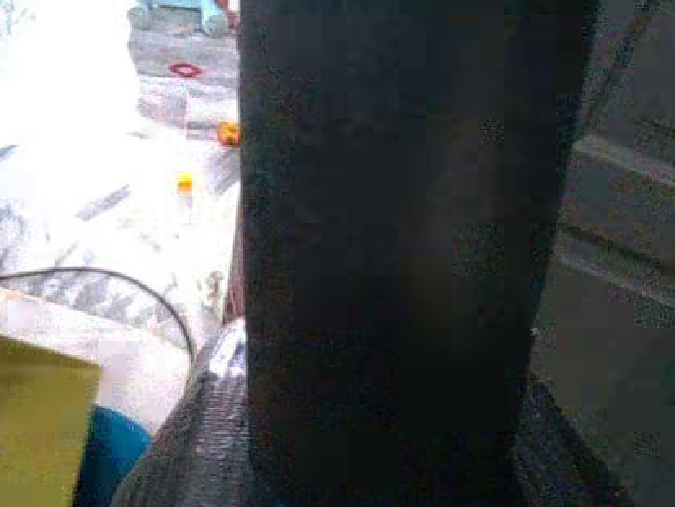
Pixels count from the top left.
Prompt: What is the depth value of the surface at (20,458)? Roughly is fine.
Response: 582 millimeters.

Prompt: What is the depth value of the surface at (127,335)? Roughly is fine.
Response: 1072 millimeters.

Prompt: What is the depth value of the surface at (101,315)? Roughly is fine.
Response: 1091 millimeters.

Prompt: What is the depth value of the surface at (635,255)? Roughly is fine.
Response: 627 millimeters.

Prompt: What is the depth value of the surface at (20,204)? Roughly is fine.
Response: 1266 millimeters.

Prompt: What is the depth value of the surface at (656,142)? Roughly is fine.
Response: 572 millimeters.

